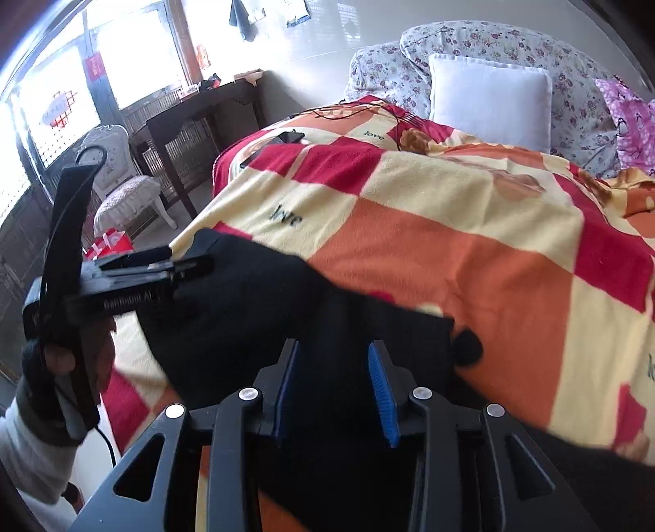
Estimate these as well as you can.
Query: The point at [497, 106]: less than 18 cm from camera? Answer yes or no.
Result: No.
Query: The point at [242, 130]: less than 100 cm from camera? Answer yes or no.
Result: No.
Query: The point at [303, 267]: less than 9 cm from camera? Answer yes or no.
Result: No.
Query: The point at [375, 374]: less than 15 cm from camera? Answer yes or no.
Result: Yes.
